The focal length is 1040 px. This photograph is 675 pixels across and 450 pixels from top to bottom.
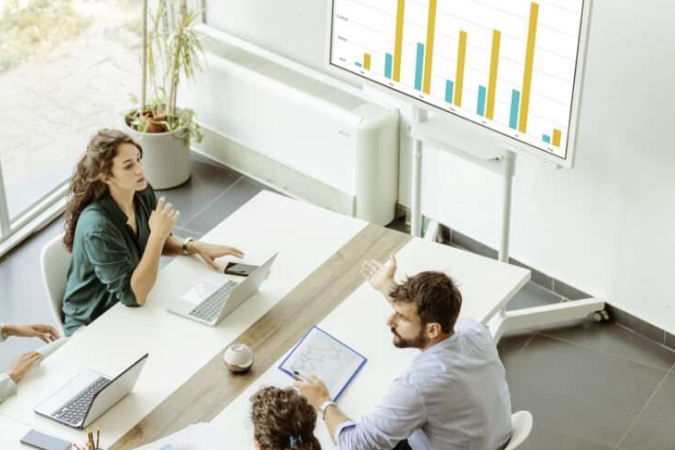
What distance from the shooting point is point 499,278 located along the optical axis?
3983 mm

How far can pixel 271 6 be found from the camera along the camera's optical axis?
232 inches

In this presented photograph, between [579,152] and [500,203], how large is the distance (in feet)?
1.90

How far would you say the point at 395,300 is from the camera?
10.8 feet

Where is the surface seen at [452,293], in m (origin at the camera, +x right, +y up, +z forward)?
(0.35, -0.21, 3.22)

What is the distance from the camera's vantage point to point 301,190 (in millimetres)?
6038

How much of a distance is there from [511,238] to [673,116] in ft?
3.96

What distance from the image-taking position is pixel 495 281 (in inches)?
156

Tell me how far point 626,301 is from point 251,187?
2316 millimetres

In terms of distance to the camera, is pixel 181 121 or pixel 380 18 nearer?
pixel 380 18

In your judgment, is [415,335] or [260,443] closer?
[260,443]

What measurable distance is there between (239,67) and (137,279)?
2.46 m

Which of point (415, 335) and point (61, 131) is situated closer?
point (415, 335)

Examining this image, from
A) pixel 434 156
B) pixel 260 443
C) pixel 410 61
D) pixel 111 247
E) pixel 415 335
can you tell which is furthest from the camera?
pixel 434 156

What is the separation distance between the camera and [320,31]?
224 inches

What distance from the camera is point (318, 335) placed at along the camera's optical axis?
3.65 meters

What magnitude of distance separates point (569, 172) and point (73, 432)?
2.74 metres

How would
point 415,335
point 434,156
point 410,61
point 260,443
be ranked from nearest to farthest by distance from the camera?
point 260,443 → point 415,335 → point 410,61 → point 434,156

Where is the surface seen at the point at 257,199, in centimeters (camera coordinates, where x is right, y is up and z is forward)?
(-34, 11, 447)

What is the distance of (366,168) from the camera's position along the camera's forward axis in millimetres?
5589

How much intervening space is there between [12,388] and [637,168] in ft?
9.34

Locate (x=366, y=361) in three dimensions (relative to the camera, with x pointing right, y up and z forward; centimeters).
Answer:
(10, -47, 356)

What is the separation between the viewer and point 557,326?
5082 millimetres
